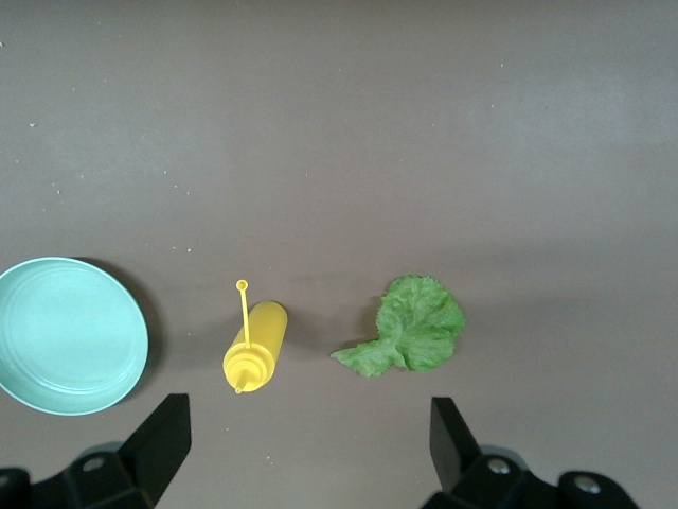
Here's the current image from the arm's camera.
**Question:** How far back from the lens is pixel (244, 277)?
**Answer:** It's 50.6cm away.

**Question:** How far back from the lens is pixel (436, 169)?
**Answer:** It's 49.1cm away.

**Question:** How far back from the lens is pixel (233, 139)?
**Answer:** It's 47.7cm away.

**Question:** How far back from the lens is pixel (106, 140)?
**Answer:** It's 47.3cm away.

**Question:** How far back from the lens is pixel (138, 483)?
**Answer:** It's 11.3cm away.

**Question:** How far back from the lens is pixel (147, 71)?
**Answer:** It's 46.2cm away.

